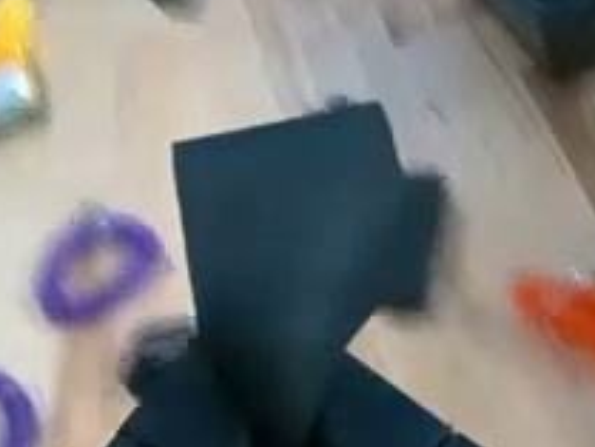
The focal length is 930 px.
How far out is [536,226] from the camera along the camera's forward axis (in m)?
0.345

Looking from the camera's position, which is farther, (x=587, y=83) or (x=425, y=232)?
(x=587, y=83)

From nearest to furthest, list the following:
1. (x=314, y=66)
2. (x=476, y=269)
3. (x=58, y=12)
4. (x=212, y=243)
(x=212, y=243) → (x=476, y=269) → (x=314, y=66) → (x=58, y=12)

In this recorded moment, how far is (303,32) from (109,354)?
0.610 ft

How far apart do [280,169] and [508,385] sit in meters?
0.243

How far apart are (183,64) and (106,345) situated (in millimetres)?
160

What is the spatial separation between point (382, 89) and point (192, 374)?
333 mm

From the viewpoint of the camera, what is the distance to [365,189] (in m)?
0.083

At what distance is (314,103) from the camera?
16.22 inches

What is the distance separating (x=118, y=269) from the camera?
1.237 ft

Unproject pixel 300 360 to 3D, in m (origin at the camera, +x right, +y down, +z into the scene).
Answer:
(0.000, 0.011, 0.078)

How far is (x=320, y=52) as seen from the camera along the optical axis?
1.423 feet

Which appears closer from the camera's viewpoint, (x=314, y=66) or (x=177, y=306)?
(x=177, y=306)

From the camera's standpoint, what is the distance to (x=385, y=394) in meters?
0.085

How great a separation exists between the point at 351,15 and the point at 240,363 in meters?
0.384

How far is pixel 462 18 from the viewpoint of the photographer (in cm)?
42.3

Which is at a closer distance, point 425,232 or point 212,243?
point 212,243

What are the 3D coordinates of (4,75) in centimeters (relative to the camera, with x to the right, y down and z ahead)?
(-15.2, -7.6, 46.1)

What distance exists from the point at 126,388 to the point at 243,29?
0.201 meters

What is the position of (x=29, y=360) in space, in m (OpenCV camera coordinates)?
(-0.107, 0.054, 0.359)

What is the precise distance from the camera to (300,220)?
80 mm

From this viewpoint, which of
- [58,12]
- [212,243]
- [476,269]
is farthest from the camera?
[58,12]

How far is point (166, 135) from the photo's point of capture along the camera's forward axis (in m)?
0.424
